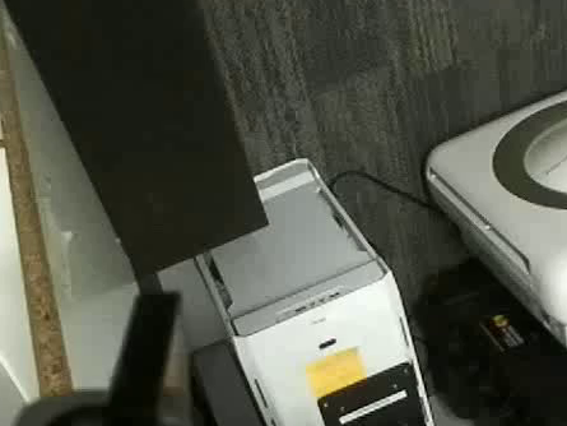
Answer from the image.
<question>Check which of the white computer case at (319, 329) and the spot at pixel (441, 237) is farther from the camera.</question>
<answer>The spot at pixel (441, 237)</answer>
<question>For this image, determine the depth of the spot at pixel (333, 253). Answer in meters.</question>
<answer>1.26 meters</answer>
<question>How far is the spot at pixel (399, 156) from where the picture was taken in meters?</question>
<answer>1.54 meters</answer>
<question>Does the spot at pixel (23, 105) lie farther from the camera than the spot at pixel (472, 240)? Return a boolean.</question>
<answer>False</answer>
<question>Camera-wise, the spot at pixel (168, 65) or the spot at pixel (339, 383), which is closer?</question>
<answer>The spot at pixel (168, 65)</answer>
